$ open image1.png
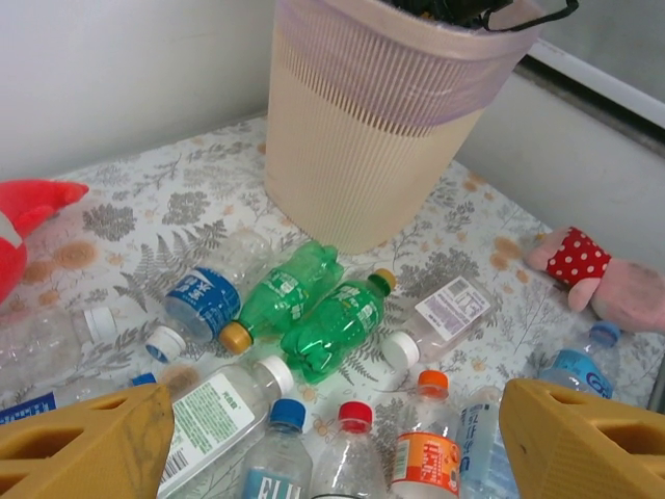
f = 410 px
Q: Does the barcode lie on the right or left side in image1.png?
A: left
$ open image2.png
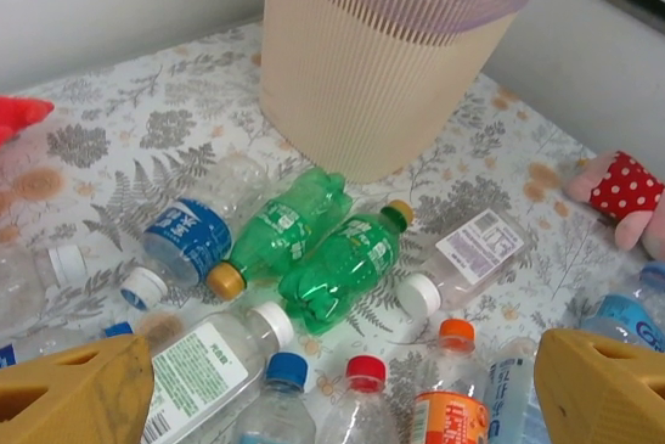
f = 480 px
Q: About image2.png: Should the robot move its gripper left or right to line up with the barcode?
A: left
